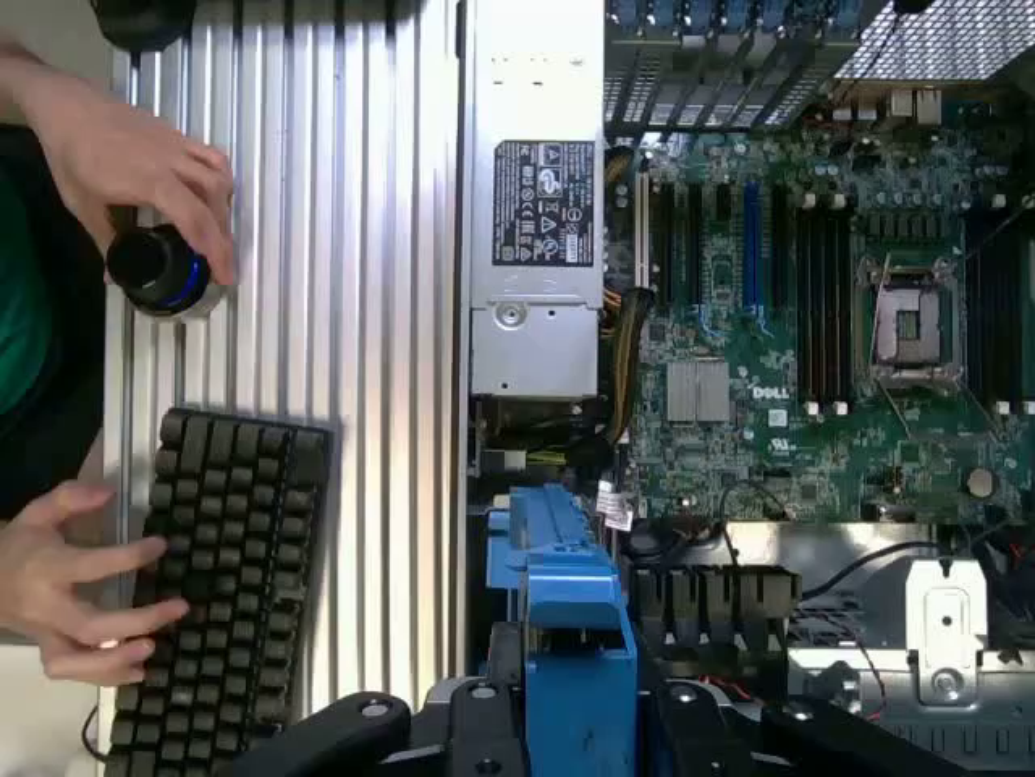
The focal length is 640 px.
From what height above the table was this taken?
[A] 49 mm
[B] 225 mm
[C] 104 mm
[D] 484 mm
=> D
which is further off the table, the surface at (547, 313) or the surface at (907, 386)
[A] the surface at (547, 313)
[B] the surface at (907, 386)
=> A
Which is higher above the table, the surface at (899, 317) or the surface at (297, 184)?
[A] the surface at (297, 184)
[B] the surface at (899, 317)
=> B
